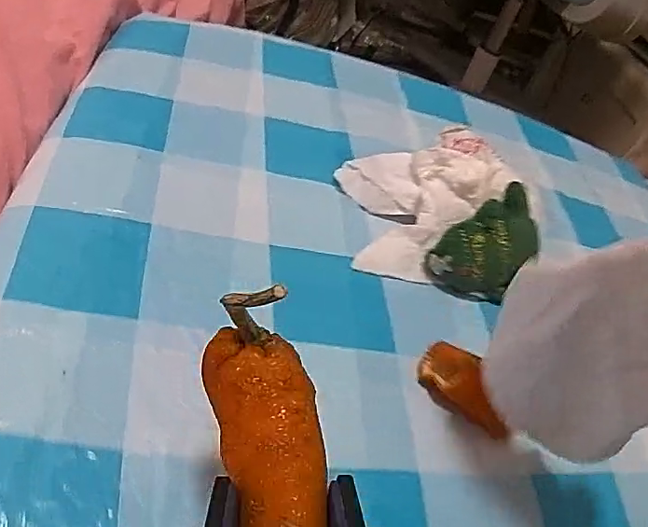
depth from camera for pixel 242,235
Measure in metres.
roughly 0.266 metres
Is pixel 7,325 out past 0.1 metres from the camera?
yep
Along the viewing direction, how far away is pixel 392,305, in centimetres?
roughly 26.7 centimetres
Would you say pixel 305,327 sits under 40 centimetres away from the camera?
yep
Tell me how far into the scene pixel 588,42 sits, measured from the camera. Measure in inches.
roughly 45.7 inches
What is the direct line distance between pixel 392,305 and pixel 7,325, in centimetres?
roughly 16.8 centimetres
